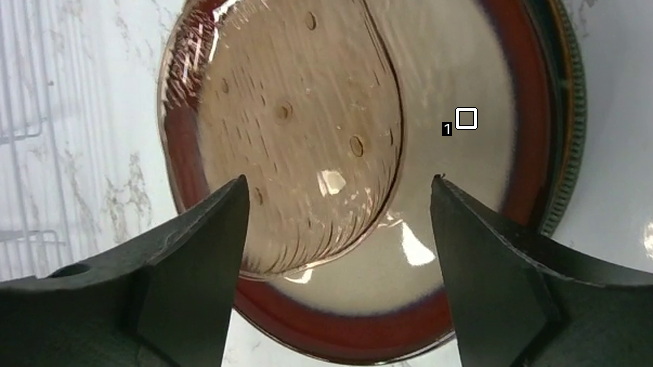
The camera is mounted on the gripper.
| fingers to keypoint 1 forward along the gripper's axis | 25 millimetres |
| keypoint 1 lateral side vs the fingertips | right |
